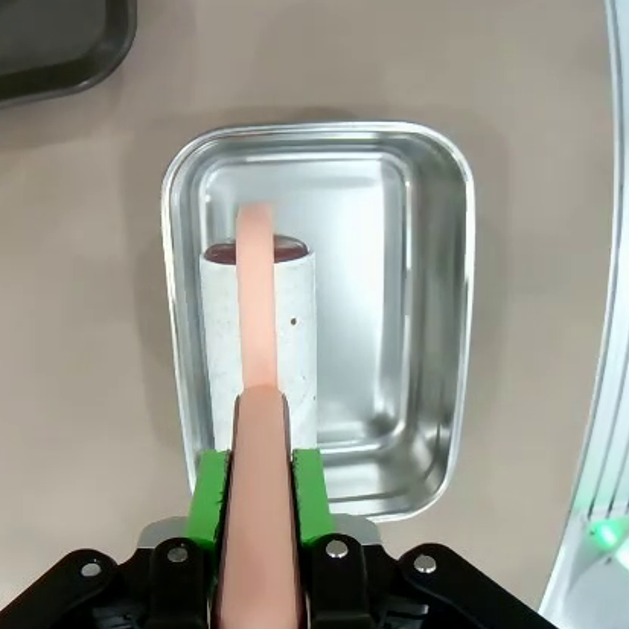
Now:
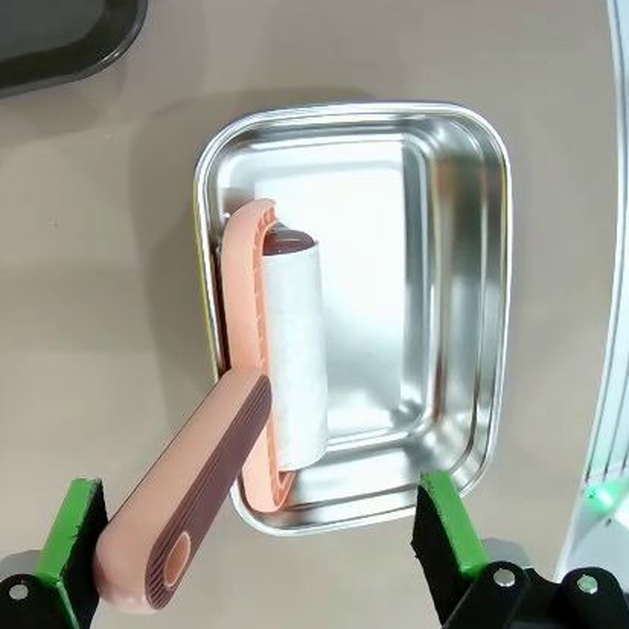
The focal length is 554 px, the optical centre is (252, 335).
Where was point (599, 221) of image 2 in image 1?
[590, 248]
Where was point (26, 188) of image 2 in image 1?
[31, 188]
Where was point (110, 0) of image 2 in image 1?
[110, 20]
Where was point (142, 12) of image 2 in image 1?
[131, 34]
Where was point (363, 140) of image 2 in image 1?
[342, 157]
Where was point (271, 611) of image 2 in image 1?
hidden
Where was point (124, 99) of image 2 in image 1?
[121, 111]
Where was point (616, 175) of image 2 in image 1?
[610, 202]
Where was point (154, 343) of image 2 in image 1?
[138, 338]
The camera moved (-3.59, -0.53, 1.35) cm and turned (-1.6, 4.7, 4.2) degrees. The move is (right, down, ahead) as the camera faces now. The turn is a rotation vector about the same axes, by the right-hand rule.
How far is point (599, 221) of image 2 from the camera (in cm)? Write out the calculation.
Match in image 1: (590, 248)
Lens distortion: too large to triangulate
Depth ≈ 27.6 cm
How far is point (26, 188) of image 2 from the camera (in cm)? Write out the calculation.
Match in image 1: (31, 188)
Lens distortion: too large to triangulate
Depth ≈ 23.8 cm
